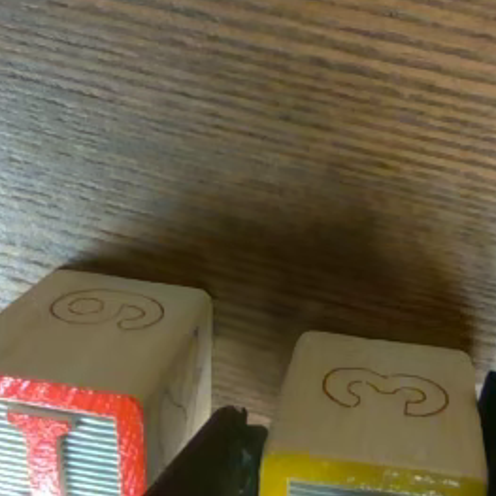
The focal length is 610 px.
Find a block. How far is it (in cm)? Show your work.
Position in the image: (374, 455)
Opposite edges: (266, 446), (481, 446)
Span in the image = 481 - 266 = 215 px
True span ≈ 2.8 cm
Depth = focal length × true span / span in the image = 610 × 2.8 / 215 = 7.9 cm
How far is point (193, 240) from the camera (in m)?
0.104
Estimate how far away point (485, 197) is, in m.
0.095
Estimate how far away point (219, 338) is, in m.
0.110
